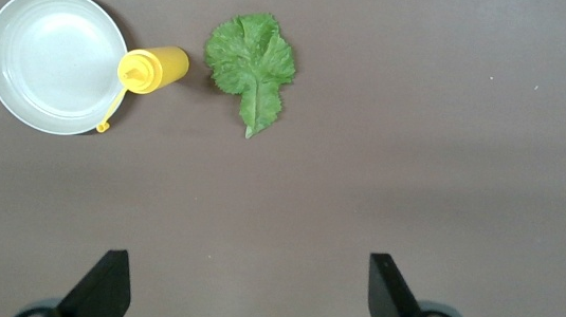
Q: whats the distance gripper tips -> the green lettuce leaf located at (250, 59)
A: My estimate: 411 mm.
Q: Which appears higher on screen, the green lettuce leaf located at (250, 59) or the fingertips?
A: In the 2D image, the green lettuce leaf located at (250, 59) appears higher than the fingertips.
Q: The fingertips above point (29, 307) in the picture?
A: Yes.
